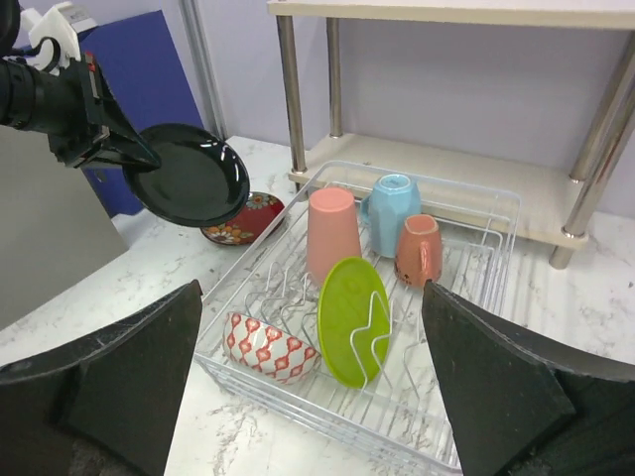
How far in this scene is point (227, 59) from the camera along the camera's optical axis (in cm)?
90.2

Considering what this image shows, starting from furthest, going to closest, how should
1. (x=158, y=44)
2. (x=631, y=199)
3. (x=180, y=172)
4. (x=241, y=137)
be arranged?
(x=241, y=137) → (x=158, y=44) → (x=631, y=199) → (x=180, y=172)

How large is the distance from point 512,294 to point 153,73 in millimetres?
775

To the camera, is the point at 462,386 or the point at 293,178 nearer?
the point at 462,386

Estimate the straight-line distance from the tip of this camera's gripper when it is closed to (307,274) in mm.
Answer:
445

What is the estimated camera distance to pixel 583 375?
63mm

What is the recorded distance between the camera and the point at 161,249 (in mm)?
692

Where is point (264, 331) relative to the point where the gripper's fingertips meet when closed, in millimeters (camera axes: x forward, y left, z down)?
(234, 49, 71)

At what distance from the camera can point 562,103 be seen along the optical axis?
619mm

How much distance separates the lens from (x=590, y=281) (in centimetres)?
56.7

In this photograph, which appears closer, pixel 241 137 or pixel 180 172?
pixel 180 172

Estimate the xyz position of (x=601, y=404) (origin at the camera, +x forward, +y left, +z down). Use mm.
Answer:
(56, -42, 24)

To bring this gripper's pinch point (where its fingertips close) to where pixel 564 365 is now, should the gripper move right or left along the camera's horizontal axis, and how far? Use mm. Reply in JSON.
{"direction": "right", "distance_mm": 48}

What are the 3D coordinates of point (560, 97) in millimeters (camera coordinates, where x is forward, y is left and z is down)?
(616, -393, -228)

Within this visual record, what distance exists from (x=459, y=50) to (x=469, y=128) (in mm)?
141

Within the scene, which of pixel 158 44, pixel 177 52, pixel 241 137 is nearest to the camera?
pixel 158 44

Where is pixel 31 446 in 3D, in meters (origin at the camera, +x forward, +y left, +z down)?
(0.062, 0.046, 0.033)

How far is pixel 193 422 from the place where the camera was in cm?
44.9

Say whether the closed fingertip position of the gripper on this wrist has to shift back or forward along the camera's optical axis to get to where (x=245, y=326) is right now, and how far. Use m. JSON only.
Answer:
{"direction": "forward", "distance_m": 0.240}

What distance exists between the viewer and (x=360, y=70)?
2.479ft

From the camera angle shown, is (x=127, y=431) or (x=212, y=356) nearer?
(x=127, y=431)

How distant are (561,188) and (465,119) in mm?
204

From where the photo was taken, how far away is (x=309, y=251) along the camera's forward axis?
0.556 metres

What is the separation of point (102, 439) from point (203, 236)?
65.2 cm

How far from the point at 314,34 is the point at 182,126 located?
16.15 inches

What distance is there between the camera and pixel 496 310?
1.754 feet

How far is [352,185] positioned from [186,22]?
561 millimetres
